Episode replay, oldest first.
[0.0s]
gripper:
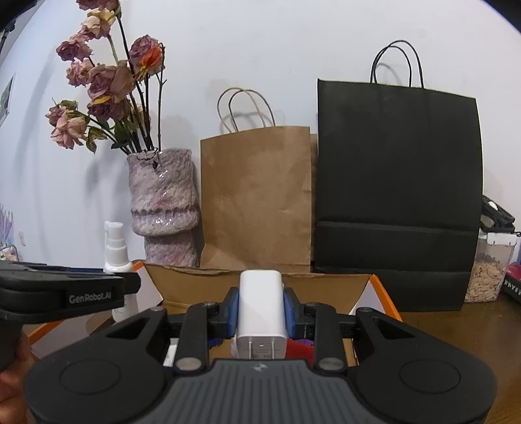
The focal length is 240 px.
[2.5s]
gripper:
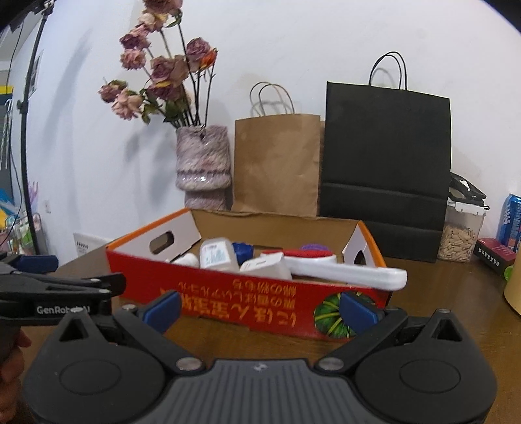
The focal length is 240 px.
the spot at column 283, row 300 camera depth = 21.7 cm
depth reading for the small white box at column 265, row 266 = 25.5 cm
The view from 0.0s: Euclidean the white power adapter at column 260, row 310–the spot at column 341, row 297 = 21.1 cm
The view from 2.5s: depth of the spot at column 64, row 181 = 92.2 cm
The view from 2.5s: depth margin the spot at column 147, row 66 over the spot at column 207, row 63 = 26.5 cm
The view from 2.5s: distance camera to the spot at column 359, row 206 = 42.3 cm
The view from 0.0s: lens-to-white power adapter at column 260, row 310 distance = 11.1 cm
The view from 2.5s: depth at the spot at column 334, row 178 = 42.7 cm
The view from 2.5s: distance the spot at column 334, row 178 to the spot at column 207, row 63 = 30.6 cm
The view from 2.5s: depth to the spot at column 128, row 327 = 7.0 cm
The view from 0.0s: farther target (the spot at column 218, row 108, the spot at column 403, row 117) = The spot at column 218, row 108
